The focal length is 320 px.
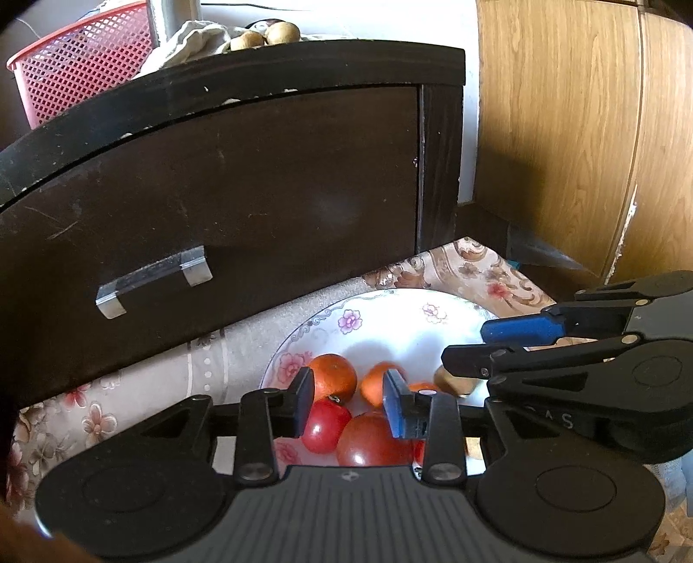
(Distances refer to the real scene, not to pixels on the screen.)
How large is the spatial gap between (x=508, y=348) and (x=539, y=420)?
2.44 inches

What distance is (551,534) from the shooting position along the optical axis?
36mm

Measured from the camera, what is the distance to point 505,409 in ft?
0.283

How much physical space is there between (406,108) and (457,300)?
0.154m

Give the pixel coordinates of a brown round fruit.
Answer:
[453,379]

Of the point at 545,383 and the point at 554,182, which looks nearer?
the point at 545,383

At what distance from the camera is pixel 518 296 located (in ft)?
0.913

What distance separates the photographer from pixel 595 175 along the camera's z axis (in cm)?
46.2

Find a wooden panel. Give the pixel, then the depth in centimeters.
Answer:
(584, 129), 44.0 centimeters

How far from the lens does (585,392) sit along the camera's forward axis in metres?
0.074

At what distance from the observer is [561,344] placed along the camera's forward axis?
0.230 m

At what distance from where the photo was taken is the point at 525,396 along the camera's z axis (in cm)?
9.5

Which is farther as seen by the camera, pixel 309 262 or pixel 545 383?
pixel 309 262

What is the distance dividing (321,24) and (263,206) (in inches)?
20.38

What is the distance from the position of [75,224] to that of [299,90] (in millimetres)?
175

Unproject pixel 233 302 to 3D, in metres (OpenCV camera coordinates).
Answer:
(-0.092, 0.002, 0.248)

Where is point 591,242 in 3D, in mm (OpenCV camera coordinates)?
(513, -122, 528)

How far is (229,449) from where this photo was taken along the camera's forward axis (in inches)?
7.72

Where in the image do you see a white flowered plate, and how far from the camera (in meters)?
(390, 328), 0.246 meters

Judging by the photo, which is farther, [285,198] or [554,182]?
[554,182]
